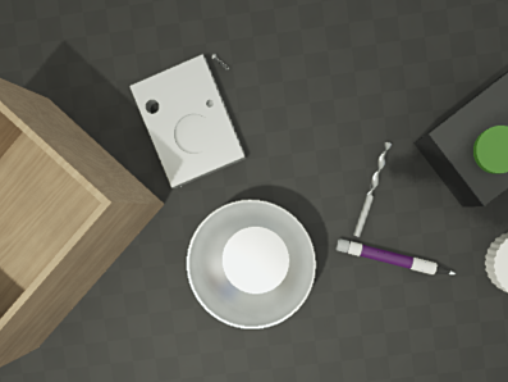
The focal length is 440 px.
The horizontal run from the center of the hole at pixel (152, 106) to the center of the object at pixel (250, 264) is 15 centimetres.
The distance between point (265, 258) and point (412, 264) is 12 centimetres.
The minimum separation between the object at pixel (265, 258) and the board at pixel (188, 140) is 4 centimetres.
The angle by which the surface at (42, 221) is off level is 0 degrees.
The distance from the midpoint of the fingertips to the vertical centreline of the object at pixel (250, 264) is 5 centimetres.
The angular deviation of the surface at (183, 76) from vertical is 90 degrees.
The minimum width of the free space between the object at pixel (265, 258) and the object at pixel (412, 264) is 3 centimetres.
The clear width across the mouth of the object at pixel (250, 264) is 10 centimetres.
